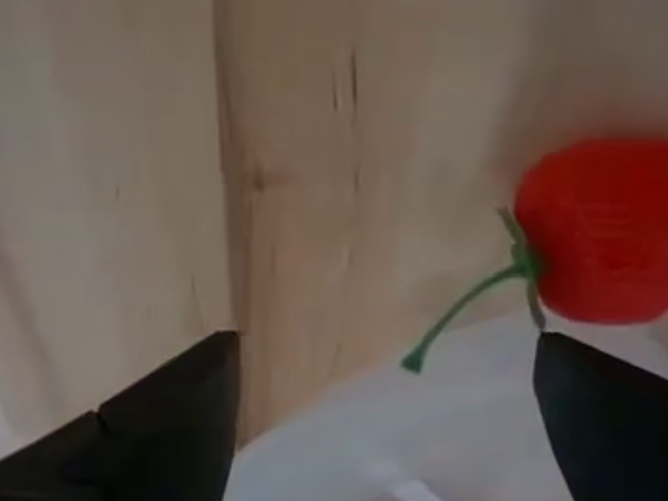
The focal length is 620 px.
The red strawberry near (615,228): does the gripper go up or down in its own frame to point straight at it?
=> You'd move up.
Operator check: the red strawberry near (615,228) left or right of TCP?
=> I'd say right.
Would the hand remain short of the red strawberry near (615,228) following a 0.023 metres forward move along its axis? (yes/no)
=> No.
